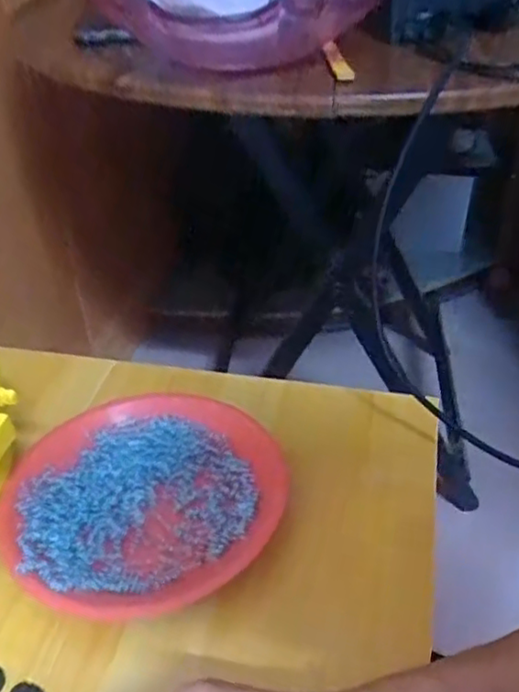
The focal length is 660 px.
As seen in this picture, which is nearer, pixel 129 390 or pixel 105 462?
pixel 105 462

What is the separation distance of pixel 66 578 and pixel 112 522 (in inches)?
2.06

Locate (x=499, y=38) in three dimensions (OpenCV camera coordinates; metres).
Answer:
(0.262, -0.335, 0.729)

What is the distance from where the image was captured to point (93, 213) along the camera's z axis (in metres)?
1.27

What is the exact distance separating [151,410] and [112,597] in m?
0.16

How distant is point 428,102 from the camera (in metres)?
0.53

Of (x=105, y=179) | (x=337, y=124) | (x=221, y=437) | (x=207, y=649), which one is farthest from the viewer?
(x=105, y=179)

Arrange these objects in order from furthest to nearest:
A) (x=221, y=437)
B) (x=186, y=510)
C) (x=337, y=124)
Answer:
(x=337, y=124), (x=221, y=437), (x=186, y=510)

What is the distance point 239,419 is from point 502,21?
0.53 meters

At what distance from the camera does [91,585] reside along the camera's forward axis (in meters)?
0.42

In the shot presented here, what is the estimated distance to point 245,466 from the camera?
1.612 feet

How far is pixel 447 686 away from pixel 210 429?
11.11 inches

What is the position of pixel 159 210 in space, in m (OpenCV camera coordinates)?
(-0.188, -0.253, 1.258)

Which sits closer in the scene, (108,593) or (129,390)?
(108,593)

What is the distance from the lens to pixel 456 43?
2.331 feet

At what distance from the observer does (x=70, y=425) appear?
52.3cm

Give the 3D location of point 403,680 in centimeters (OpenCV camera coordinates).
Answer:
(6.6, 15.4, 29.5)

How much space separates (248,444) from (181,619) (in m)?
0.14

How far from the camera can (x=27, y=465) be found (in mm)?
498

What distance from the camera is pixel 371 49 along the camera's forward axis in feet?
2.29

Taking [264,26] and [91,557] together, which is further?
[264,26]

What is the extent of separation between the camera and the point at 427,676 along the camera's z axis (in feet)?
0.97

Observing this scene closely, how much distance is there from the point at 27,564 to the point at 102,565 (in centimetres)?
4.6
